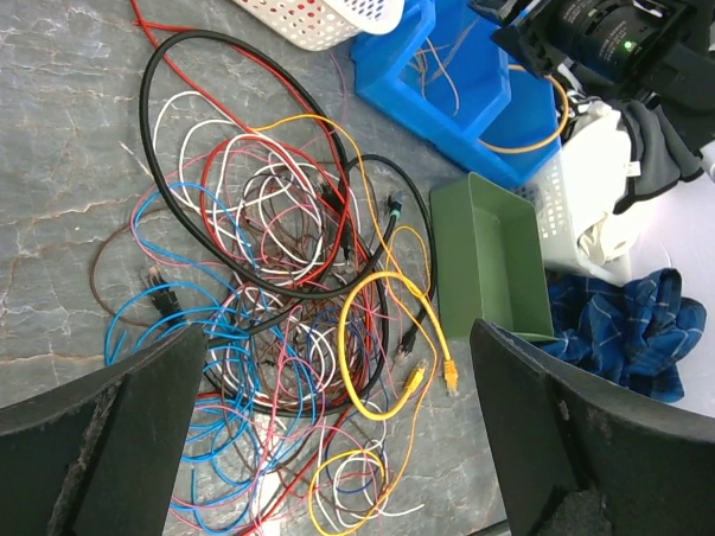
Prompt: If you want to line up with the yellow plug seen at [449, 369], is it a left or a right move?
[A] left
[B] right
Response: [B] right

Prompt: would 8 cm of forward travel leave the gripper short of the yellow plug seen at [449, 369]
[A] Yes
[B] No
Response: [A] Yes

